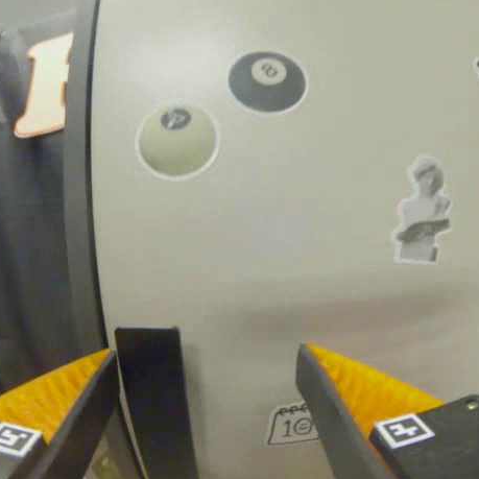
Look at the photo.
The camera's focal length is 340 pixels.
| the pale round ball grasp width (centimeters) | 4 |
| camera-to-cabinet door distance (centimeters) | 15 |
| larger camera distance the pale round ball or the small square marker | pale round ball |
| spatial distance the cabinet door at (327, 269) to the bust statue at (423, 212) (centimeters) | 6 |
